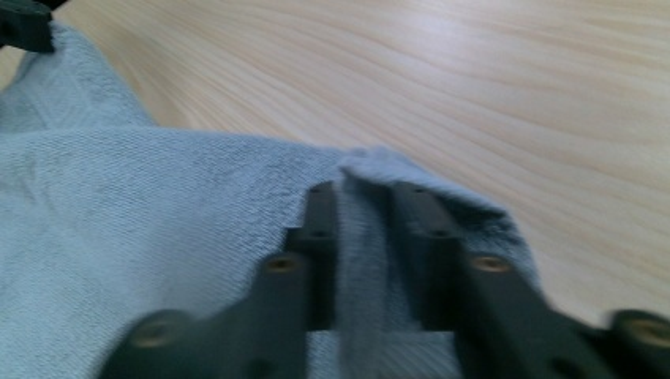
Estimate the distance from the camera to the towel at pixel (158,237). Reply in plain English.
From the lens, the towel at pixel (158,237) is about 15.1 centimeters away.

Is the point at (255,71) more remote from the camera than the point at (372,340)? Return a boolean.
true

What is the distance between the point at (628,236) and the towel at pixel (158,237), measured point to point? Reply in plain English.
The direct distance between the point at (628,236) and the towel at pixel (158,237) works out to 18.2 centimeters.

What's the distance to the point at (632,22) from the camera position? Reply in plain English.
The distance from the camera to the point at (632,22) is 16.2 centimeters.

